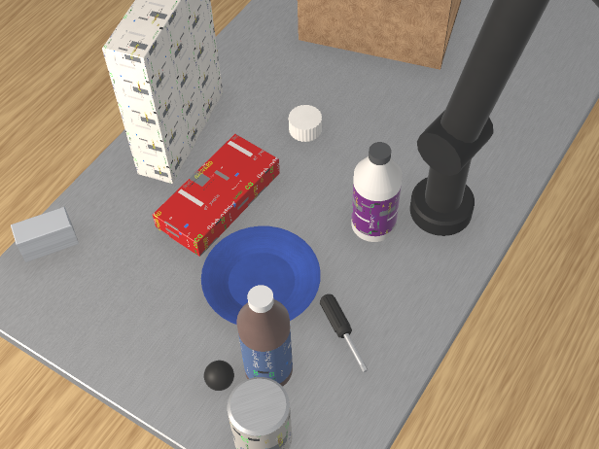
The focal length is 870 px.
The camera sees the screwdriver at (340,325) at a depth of 1.18 meters.
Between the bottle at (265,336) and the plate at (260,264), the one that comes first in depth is the bottle.
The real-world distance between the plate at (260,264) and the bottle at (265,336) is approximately 0.24 meters.
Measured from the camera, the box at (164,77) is 1.21 meters away.
